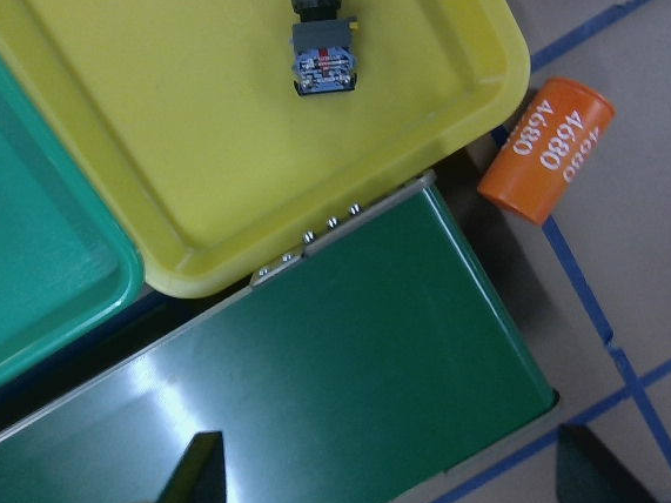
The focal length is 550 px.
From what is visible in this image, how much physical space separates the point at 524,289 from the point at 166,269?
23.4 cm

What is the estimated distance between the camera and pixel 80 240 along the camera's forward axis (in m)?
0.340

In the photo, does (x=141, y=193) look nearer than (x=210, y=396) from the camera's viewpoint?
No

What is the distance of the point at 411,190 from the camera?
282 mm

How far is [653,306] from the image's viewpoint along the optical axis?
1.241 ft

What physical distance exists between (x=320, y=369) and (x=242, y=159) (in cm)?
13.8

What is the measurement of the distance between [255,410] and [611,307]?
0.827 ft

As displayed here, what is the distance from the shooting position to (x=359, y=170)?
33.2 cm

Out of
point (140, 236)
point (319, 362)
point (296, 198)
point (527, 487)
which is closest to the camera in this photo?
point (319, 362)

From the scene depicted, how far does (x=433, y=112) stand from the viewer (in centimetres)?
33.9

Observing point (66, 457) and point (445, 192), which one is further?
point (445, 192)

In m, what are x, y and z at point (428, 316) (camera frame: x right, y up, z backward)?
(0.050, -0.035, -0.295)

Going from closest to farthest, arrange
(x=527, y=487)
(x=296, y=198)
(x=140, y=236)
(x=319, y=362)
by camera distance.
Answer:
1. (x=319, y=362)
2. (x=140, y=236)
3. (x=296, y=198)
4. (x=527, y=487)

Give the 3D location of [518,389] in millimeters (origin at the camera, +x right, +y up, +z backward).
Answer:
(103, -77, -305)

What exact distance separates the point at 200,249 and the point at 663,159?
310mm

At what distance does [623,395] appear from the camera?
391mm

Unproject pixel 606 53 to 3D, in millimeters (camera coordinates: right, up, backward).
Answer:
(173, 126, -343)

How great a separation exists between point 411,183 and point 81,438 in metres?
0.225

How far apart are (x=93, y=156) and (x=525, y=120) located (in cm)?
25.3

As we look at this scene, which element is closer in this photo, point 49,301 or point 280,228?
point 280,228

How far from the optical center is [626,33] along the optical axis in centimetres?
34.0

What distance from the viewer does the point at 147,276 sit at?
32.4 centimetres

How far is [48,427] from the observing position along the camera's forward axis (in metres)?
0.299
